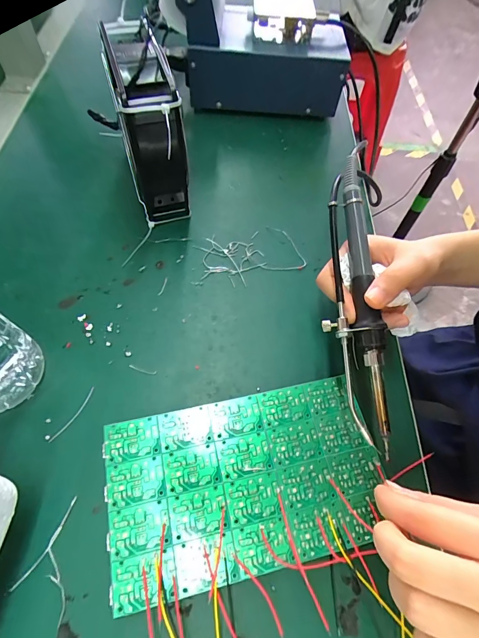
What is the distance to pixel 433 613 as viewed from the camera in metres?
0.144

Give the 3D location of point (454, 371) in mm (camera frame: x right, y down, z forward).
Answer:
(247, 61, 402)

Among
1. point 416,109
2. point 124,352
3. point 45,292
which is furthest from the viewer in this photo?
point 416,109

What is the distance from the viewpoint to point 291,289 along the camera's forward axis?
0.316 m

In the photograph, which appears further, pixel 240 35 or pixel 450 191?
pixel 450 191

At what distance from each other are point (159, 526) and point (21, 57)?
1.852 ft

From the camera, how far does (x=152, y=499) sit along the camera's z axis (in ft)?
0.702

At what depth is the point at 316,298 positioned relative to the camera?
313mm

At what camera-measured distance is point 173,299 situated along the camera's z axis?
300mm

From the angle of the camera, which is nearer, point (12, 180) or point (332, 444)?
point (332, 444)

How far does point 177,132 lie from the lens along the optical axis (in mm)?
285

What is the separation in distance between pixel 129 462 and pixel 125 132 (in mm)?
243

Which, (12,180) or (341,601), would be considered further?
(12,180)

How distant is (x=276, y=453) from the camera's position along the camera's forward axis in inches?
9.13

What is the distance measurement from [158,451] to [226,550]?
0.230 feet

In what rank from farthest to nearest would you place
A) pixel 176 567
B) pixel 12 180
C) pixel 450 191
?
pixel 450 191 → pixel 12 180 → pixel 176 567

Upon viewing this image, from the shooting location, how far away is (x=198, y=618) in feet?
0.653

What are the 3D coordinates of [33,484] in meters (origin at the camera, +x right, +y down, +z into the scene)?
(-0.132, 0.106, 0.224)

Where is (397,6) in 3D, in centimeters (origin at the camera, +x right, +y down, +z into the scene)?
(44.0, -86.9, 97.4)

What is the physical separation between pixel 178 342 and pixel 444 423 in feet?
0.925

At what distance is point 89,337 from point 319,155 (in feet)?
1.104

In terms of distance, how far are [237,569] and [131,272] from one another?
23.5 cm

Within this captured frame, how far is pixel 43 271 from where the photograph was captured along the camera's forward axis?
31.0cm
